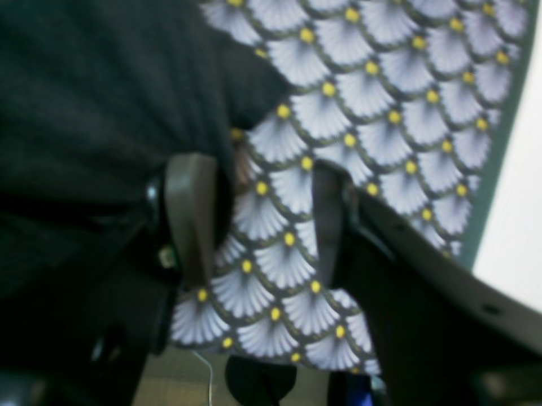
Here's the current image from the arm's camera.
Given point 507,191 and the T-shirt at 42,84, return the one closer to the camera.
the T-shirt at 42,84
What's the distance to point 399,73 from the camera position, in mm?
168 millimeters
If you measured from the camera, would point 290,249 or point 184,32 be closer?
point 184,32
Looking at this photo, what's the depth of point 240,176, in mm?
152 millimeters
Check whether the distance from the camera to point 292,227 exceeds 81 millimeters. Write 1 for yes and 0 for no.
1
